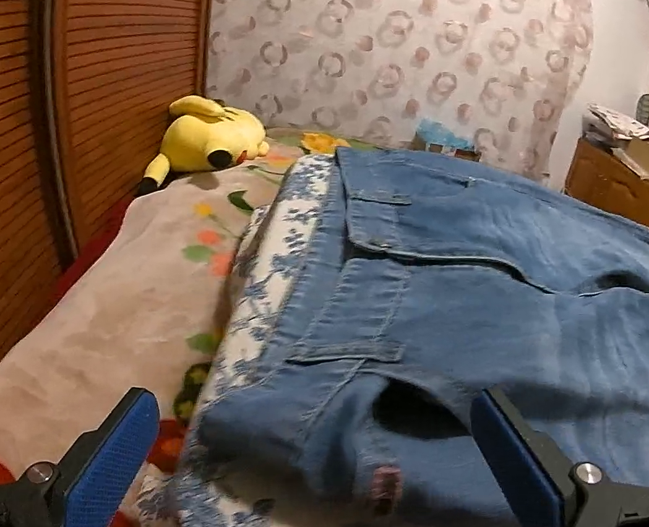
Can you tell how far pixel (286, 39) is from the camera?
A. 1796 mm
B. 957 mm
A. 1796 mm
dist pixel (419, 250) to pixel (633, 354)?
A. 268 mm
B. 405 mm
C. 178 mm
C. 178 mm
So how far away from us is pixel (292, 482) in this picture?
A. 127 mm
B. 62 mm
A. 127 mm
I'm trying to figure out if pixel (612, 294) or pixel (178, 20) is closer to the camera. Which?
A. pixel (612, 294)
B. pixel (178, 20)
A. pixel (612, 294)
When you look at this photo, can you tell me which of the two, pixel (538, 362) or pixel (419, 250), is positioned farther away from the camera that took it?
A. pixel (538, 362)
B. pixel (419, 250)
B. pixel (419, 250)
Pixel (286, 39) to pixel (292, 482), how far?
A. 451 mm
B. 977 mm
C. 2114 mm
C. 2114 mm
